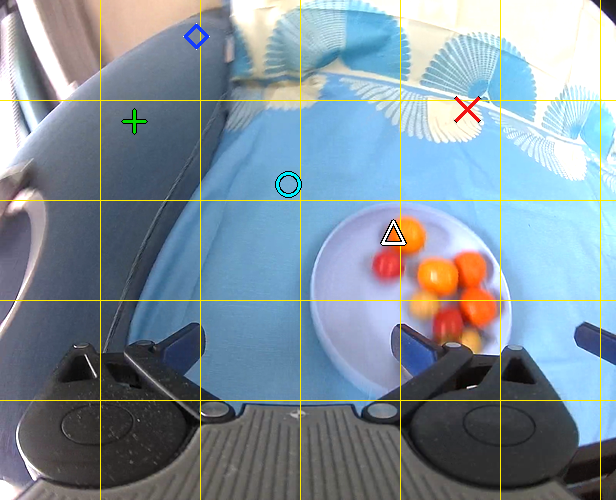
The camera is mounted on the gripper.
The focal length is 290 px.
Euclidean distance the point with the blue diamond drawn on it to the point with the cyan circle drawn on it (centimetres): 30.9
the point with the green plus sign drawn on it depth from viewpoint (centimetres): 23.0
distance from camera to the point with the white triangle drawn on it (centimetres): 26.3
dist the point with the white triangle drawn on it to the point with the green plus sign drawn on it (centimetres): 28.1
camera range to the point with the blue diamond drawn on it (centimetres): 33.3
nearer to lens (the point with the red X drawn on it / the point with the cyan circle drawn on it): point with the cyan circle drawn on it
